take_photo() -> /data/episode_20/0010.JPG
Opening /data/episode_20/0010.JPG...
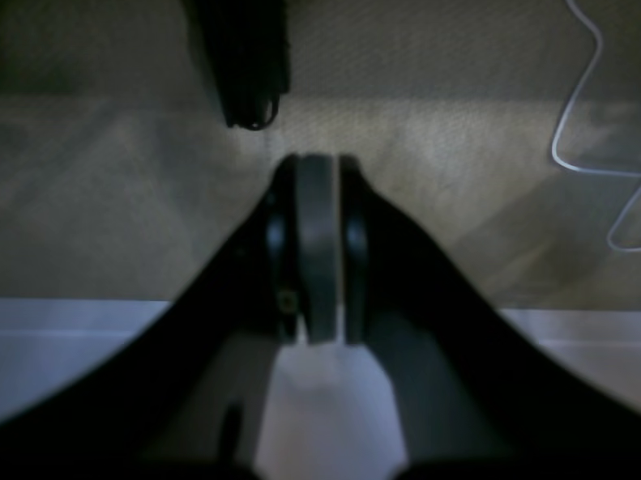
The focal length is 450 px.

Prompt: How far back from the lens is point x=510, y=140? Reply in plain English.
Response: The camera is 80.2 centimeters from point x=510, y=140.

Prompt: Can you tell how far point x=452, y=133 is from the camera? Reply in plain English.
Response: Point x=452, y=133 sits about 79.5 centimeters away.

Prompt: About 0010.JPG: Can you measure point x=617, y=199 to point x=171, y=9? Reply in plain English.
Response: My estimate is 91.7 centimeters.

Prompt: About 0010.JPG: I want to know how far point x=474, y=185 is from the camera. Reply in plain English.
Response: Roughly 88.9 centimeters.

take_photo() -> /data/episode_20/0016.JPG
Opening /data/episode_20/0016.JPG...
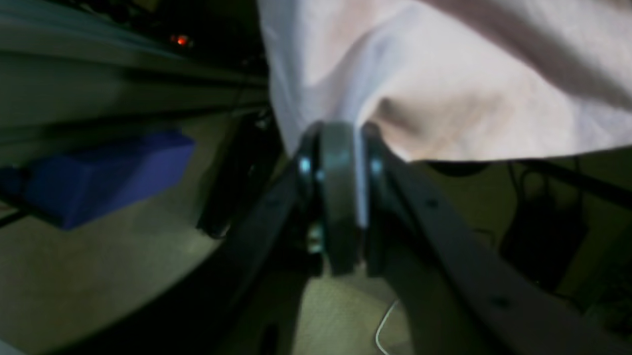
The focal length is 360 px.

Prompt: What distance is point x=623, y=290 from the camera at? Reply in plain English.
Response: Approximately 86.5 centimeters.

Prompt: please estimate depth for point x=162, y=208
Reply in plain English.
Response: Roughly 97.6 centimeters from the viewpoint.

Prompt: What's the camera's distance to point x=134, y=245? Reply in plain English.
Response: Roughly 100.6 centimeters.

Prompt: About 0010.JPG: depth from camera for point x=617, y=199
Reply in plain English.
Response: That's 91.2 centimeters.

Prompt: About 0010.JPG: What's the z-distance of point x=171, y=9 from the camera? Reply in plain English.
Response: Looks like 61.6 centimeters.

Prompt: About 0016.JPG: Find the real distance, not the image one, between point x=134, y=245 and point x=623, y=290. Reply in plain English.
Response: approx 128.6 centimeters

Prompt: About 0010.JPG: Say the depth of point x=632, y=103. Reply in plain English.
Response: Roughly 73.5 centimeters from the viewpoint.

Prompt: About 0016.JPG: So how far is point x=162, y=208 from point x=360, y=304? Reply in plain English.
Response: Just about 59.1 centimeters.

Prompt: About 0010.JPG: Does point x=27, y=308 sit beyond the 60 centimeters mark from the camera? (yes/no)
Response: yes

